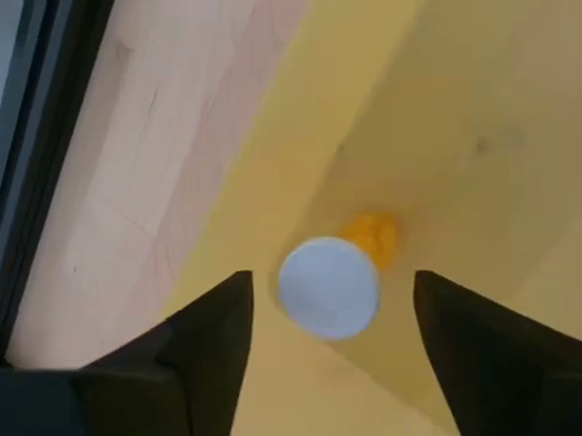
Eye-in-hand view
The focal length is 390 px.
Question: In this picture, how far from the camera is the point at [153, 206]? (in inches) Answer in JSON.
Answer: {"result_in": 7.5}

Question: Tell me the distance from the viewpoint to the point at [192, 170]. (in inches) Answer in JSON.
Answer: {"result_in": 7.1}

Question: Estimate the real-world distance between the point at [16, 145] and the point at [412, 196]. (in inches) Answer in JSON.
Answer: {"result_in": 7.3}

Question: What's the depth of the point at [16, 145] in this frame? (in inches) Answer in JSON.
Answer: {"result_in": 7.5}

